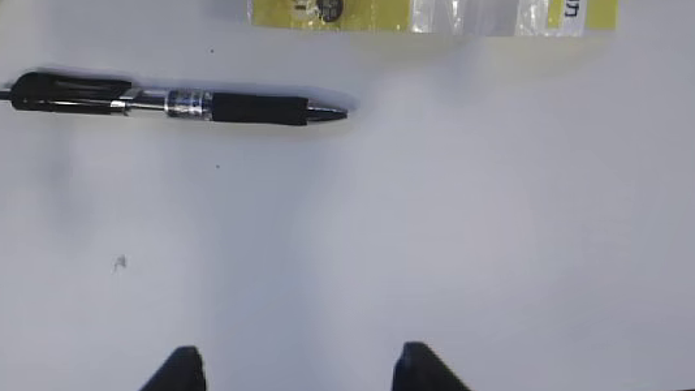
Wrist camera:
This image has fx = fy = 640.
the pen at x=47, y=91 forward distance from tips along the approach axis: 16.4 cm
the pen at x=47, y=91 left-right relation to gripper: left
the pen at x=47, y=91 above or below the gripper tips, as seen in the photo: above
